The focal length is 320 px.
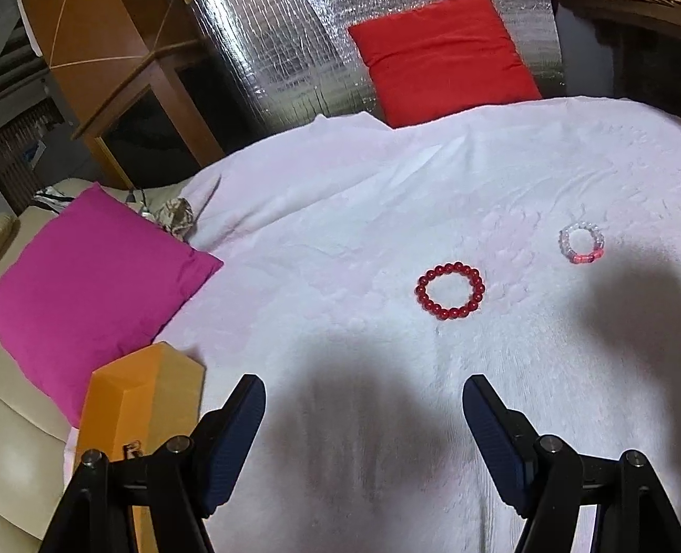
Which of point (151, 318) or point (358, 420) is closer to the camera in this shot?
point (358, 420)

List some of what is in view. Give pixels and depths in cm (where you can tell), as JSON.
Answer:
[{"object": "magenta cushion", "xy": [91, 286], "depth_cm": 40.4}, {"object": "red bead bracelet", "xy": [449, 290]}, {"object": "orange box", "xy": [143, 397]}, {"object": "red cushion", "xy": [441, 57], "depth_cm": 62.4}, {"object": "silver foil panel", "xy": [308, 39], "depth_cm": 75.2}, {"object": "white bedspread", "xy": [362, 207], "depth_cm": 44.6}]

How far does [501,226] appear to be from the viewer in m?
0.305

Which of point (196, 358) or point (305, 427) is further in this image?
point (196, 358)

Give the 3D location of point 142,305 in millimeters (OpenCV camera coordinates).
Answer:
(-309, 41, 434)

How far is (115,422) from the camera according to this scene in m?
0.350

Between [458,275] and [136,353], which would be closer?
[458,275]

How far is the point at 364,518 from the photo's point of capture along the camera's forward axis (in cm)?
17.5

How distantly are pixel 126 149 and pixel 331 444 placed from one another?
1.034 m

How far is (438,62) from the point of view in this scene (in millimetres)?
628

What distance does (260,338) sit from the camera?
0.343m

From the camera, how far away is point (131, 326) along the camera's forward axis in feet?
1.356

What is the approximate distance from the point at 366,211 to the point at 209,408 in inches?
12.42

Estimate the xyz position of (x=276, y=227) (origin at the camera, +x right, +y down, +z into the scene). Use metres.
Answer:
(-0.105, -0.081, 0.524)

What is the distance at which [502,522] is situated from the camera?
136mm

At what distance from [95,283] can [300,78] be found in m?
0.793

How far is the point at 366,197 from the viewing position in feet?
1.520

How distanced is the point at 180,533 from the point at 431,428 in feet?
0.649
